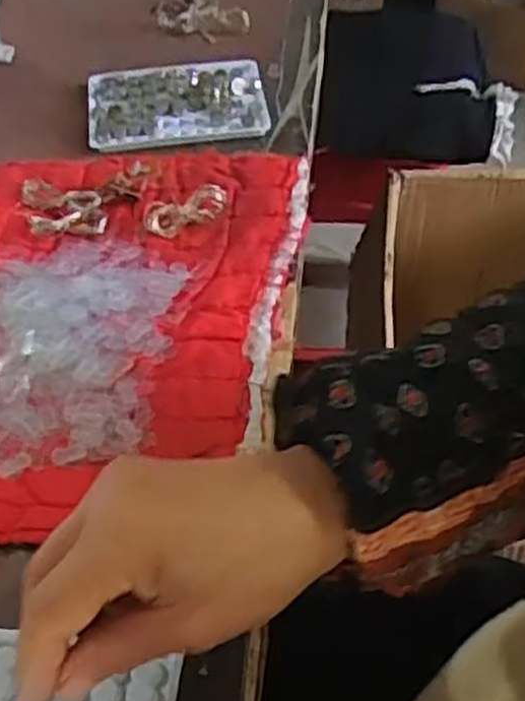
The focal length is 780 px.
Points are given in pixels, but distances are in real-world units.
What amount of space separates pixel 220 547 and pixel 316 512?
0.120 ft

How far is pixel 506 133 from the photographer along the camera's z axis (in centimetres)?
99.4

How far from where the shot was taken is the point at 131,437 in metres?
0.413

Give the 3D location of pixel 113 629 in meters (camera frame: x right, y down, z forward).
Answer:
(-0.053, 0.100, 0.264)

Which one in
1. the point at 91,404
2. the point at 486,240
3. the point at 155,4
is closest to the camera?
the point at 91,404

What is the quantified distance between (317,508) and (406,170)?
2.448 feet

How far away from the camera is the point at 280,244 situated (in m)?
0.516

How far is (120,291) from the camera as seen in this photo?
48.2cm

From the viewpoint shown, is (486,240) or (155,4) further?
(486,240)

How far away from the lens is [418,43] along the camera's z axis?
117.4cm

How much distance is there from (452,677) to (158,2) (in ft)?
1.928

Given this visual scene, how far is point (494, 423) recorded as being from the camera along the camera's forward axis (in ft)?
0.927

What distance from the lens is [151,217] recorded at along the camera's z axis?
20.75 inches

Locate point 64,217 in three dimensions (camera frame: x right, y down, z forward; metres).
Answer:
(-0.128, -0.080, 0.531)

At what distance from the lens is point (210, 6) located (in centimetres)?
72.3

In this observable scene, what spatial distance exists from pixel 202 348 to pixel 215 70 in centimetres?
28.1

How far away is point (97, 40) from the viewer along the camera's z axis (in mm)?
705

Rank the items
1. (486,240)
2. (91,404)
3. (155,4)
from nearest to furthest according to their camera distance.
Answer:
(91,404) < (155,4) < (486,240)

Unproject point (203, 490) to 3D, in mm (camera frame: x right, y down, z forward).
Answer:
(-21, 50, 267)

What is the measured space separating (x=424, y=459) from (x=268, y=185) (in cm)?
32.4
